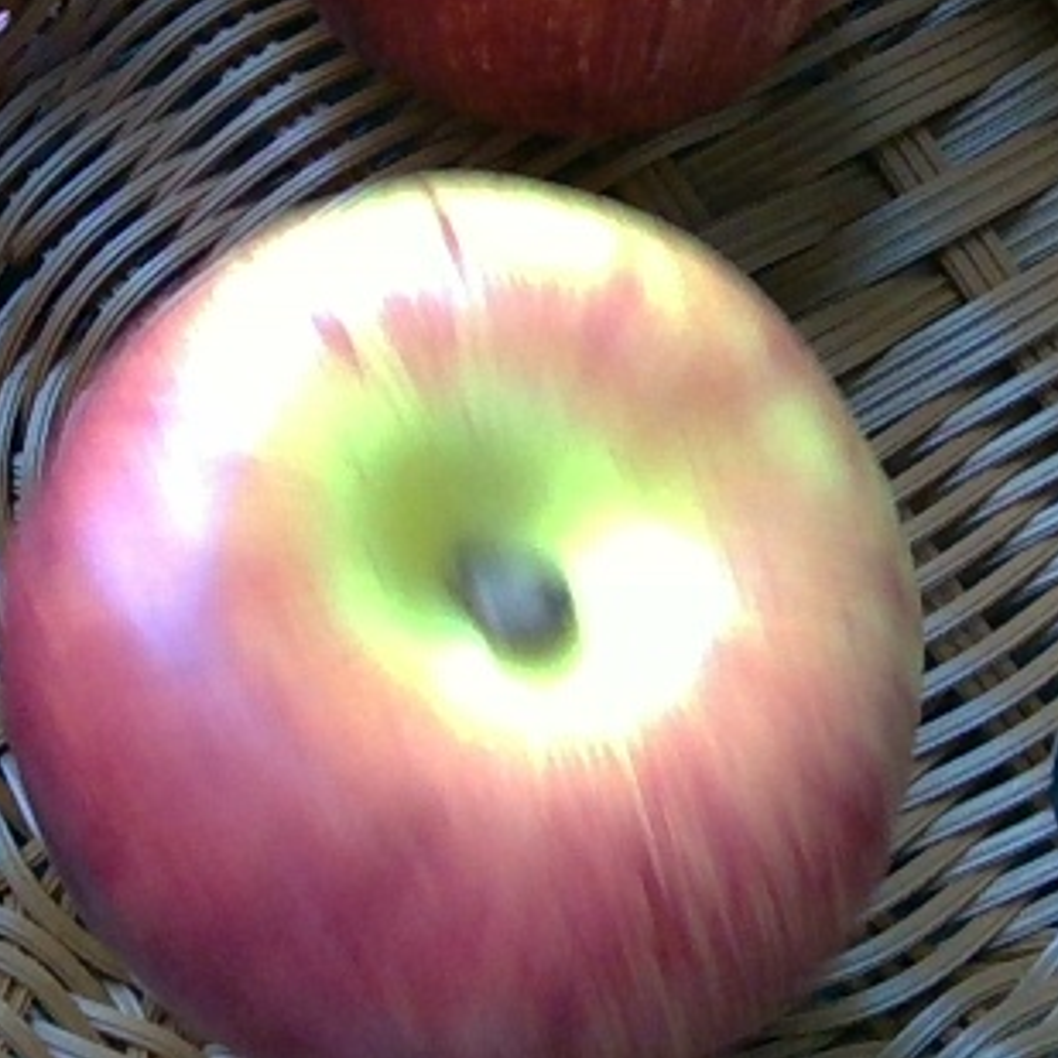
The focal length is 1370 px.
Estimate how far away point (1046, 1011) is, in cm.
16.0
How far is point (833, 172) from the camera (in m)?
0.180
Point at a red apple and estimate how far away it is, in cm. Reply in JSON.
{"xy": [457, 597], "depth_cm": 9.4}
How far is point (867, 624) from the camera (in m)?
0.098
